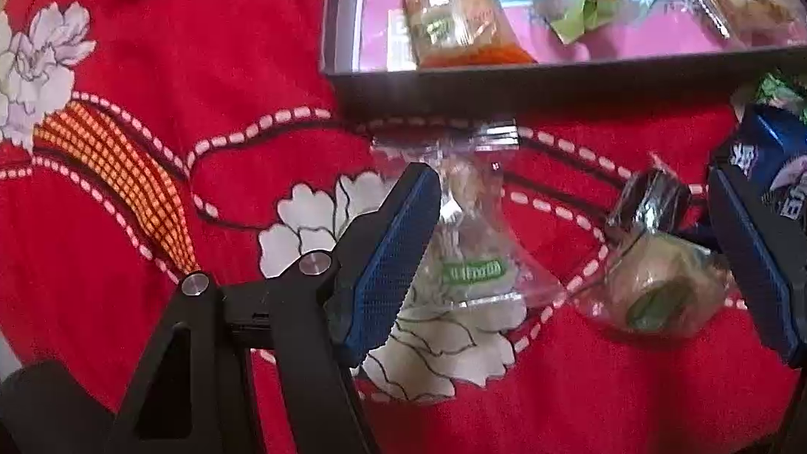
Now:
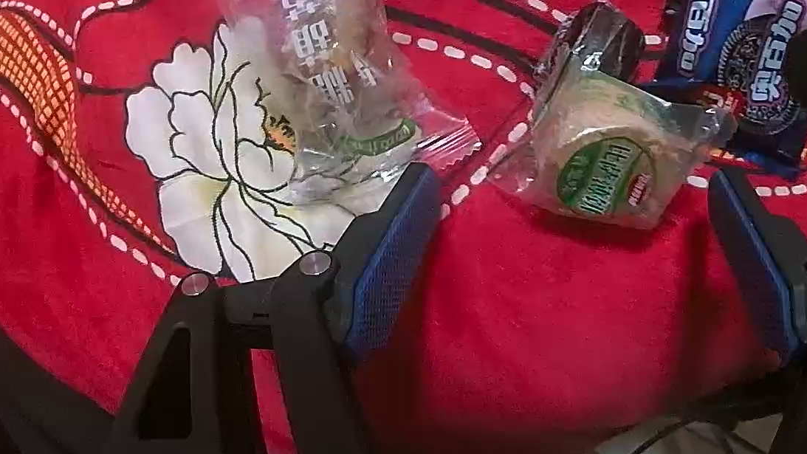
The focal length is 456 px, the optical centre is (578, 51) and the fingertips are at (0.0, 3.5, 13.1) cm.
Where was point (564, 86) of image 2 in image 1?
[634, 246]
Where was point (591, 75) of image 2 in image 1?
[653, 236]
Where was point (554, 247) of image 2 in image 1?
[618, 353]
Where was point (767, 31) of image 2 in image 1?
[786, 194]
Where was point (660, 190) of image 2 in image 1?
[700, 315]
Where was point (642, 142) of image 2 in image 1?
[689, 286]
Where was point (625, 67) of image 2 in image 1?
[677, 221]
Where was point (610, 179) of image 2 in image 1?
[664, 310]
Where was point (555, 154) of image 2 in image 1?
[627, 297]
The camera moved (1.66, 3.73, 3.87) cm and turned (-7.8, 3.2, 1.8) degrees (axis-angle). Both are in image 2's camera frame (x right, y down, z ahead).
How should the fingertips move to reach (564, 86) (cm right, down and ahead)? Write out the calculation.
Same point in image 1: (634, 246)
Lens distortion: too large to triangulate
Depth ≈ 11.8 cm
Right of the camera = (x - centre x) × depth / focal length = (564 - 578) × 11.8 / 456 = -0.4 cm
Down from the camera = (y - centre y) × depth / focal length = (86 - 51) × 11.8 / 456 = 0.9 cm
From the fingertips = (right, down, depth) - fingertips = (-0.4, 0.9, 11.8) - (0.0, 3.5, 13.1) = (-0.4, -2.6, -1.3) cm
Would closing now pinch that exact spot? no
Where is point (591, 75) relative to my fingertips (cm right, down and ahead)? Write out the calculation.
Same point in image 1: (653, 236)
Lens distortion: too large to triangulate
Depth ≈ 12.1 cm
Right of the camera = (x - centre x) × depth / focal length = (591 - 578) × 12.1 / 456 = 0.3 cm
Down from the camera = (y - centre y) × depth / focal length = (75 - 51) × 12.1 / 456 = 0.6 cm
From the fingertips = (right, down, depth) - fingertips = (0.3, 0.6, 12.1) - (0.0, 3.5, 13.1) = (0.3, -2.9, -1.0) cm
Would closing now pinch that exact spot? no
